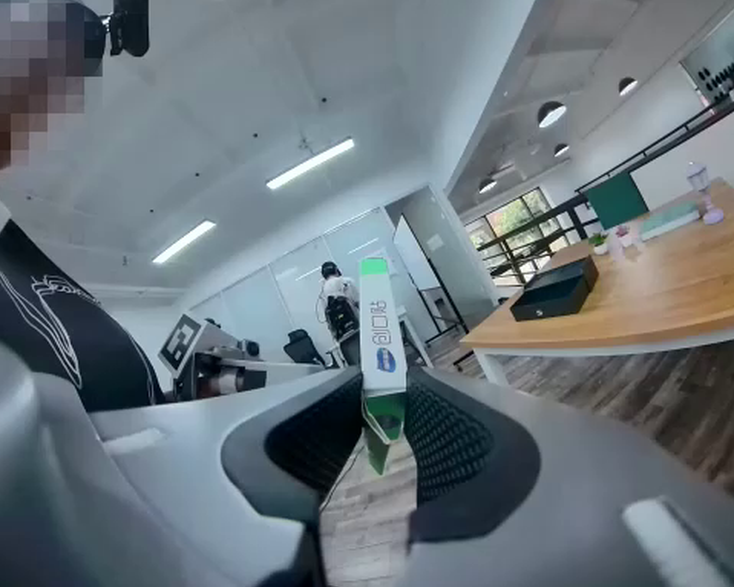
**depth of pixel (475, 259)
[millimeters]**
3387 mm

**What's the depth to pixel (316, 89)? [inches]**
88.1 in

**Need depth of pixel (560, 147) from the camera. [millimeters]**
4249 mm

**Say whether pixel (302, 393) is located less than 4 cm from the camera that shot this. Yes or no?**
no

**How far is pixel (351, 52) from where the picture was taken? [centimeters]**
183.2 cm

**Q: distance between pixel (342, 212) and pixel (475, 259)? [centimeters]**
233.9 cm

